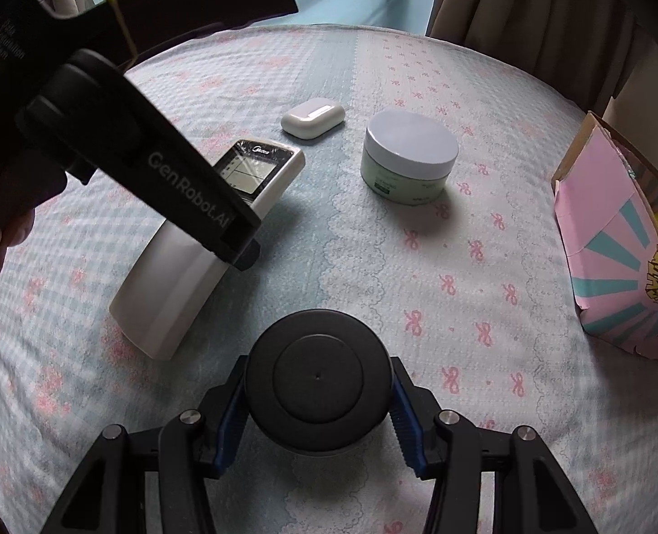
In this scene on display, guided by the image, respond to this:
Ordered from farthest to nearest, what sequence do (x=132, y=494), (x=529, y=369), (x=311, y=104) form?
(x=311, y=104) → (x=529, y=369) → (x=132, y=494)

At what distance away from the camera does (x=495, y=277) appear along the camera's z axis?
166mm

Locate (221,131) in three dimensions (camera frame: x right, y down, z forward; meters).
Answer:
(-0.106, -0.139, 0.242)

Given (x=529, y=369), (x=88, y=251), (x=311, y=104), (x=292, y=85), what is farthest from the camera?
(x=292, y=85)

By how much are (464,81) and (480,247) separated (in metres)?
0.330

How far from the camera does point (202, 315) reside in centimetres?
15.1

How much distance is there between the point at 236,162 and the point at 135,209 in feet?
0.361

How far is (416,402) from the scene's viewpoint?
0.256 ft

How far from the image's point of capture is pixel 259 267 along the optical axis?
168 mm

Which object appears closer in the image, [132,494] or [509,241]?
[132,494]

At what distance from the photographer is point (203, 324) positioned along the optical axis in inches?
5.84

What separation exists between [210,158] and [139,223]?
3.32 inches

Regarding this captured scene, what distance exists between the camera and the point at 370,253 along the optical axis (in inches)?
6.97

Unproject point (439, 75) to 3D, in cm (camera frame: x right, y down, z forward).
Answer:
(16.8, -29.3, 32.4)

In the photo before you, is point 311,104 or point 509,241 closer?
point 509,241

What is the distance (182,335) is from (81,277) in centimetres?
13.1

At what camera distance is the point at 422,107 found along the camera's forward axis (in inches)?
10.38

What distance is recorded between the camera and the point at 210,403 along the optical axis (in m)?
0.077

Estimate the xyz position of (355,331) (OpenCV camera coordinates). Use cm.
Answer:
(0.9, 2.2, 9.4)

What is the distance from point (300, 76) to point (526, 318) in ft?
1.171

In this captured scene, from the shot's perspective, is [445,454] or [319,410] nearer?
[445,454]

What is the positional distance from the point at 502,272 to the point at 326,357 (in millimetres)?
149

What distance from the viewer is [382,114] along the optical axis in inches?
7.46
